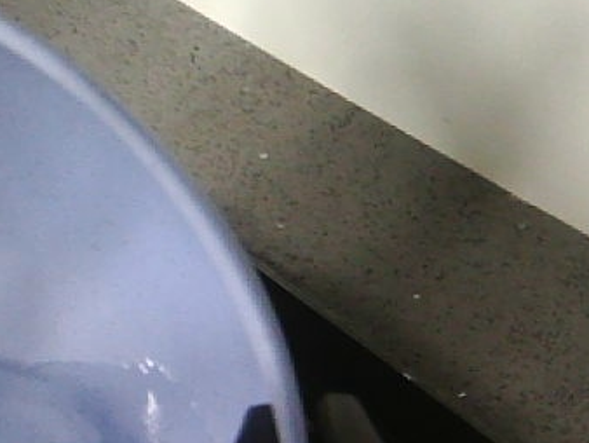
Quick one: how much further out is the point at (330, 150) than the point at (143, 435)?
Options: 513 millimeters | 280 millimeters
280 millimeters
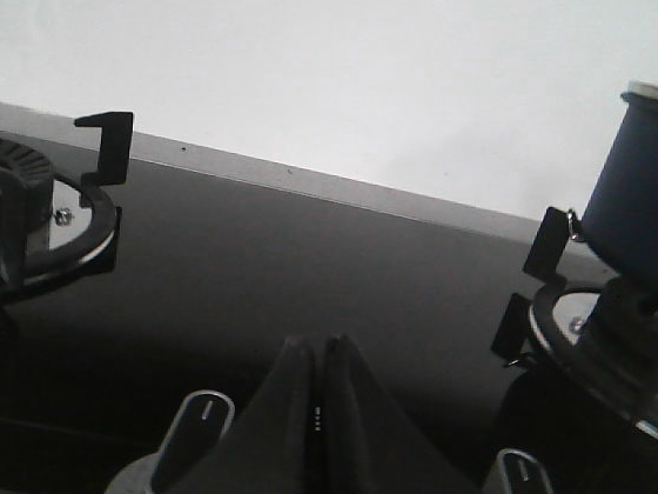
Quick one: how much further out is the point at (549, 40) than the point at (361, 446)?
Options: 455 millimeters | 253 millimeters | 819 millimeters
455 millimeters
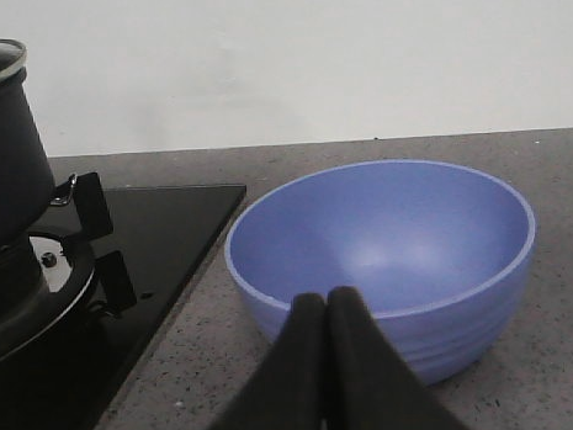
Quick one: how much further out is the point at (196, 95) than the point at (173, 418)?
Options: 504 millimeters | 296 millimeters | 861 millimeters
296 millimeters
